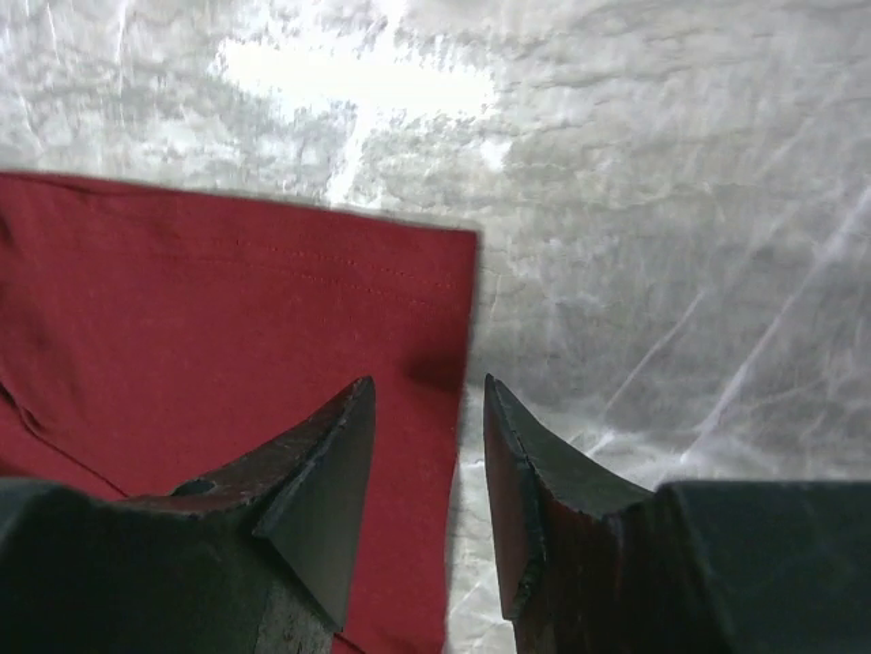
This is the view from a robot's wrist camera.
what's the side-to-side gap from the fingers to the red cloth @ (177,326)
Use millimetres. Roughly is fine.
87 millimetres to the left
Along the approach axis, how far is the red cloth ahead of the jaws in millimetres? Roughly is fine.
34 millimetres
